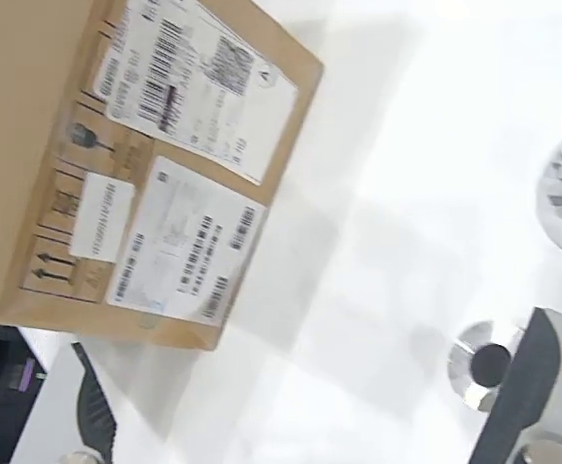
closest to cam between the spot at pixel [290, 179] and the small metal disc at [485, 367]?
A: the spot at pixel [290, 179]
B: the small metal disc at [485, 367]
B

Give me the range from the camera to the spot at pixel [167, 90].
A: 0.134 meters
B: 1.388 meters
C: 0.636 meters
D: 0.292 meters
D

i need the depth for the spot at pixel [204, 136]
A: 0.314 meters
B: 0.446 meters
A

From the camera, how far is the spot at pixel [528, 400]?
A: 0.018 meters
B: 0.008 meters
C: 0.038 meters
D: 0.083 meters
D

How far is the spot at pixel [167, 90] to the small metal disc at [485, 367]?
A: 0.793 meters
B: 0.423 meters
C: 0.120 meters
D: 0.225 meters
D

Camera-to-spot at pixel [30, 85] range?
A: 0.234 meters
B: 0.115 meters
A

What depth does the camera see the spot at pixel [545, 274] at?
A: 0.716 meters
B: 0.122 meters
C: 0.397 meters
D: 0.220 meters
D

